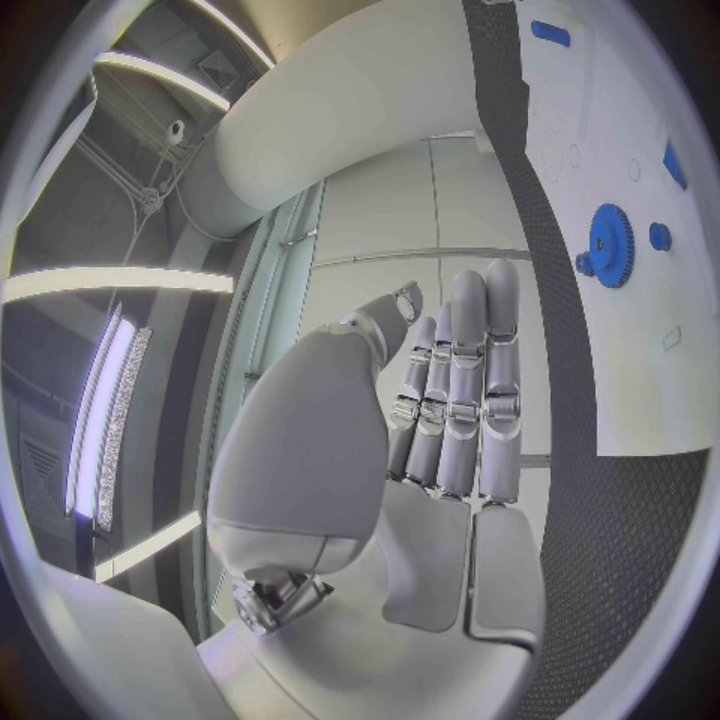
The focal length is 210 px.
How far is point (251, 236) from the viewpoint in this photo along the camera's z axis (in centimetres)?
174.7

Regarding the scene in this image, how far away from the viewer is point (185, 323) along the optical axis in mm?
1445

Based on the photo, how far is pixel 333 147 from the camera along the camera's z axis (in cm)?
103.7

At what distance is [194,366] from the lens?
59.71 inches

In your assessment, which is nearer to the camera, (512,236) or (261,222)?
(512,236)

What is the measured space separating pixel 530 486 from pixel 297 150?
6.974 ft

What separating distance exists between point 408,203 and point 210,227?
1797mm

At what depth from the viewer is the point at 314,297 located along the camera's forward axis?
4.472ft

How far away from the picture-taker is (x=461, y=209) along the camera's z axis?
1.156 meters

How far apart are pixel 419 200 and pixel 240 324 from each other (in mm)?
1801

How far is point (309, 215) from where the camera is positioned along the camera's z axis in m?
2.056

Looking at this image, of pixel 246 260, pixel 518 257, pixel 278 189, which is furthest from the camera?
pixel 246 260

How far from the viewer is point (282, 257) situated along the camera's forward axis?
6.880 feet

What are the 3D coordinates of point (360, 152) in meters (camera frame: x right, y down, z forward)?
(-0.016, -1.118, 1.072)

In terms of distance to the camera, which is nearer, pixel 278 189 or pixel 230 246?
pixel 278 189

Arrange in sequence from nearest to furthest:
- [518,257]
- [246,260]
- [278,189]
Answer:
[518,257] < [278,189] < [246,260]

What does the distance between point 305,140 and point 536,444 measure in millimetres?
1976

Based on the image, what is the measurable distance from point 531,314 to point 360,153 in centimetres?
133.0

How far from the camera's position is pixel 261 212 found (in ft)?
4.832

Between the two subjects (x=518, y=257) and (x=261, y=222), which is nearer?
(x=518, y=257)

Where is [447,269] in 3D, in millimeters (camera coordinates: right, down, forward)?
(516, -461, 1129)

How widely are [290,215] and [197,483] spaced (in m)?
2.564

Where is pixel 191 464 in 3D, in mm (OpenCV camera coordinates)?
(-1482, 697, 1302)
